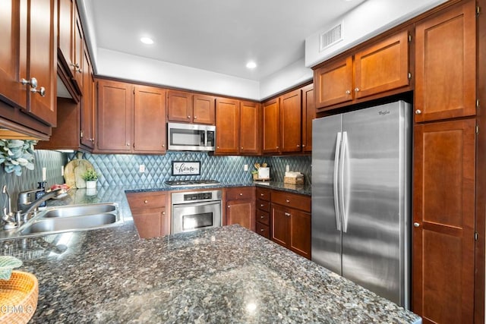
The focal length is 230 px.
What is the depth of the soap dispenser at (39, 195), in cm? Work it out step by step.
Endpoints: (40, 181), (40, 207)
Real size ≈ 21.0 cm
Apparent size = 207 − 181 = 26 px
Distance from the camera = focal length × real size ÷ apparent size = 230 × 21.0 ÷ 26 = 185.8 cm
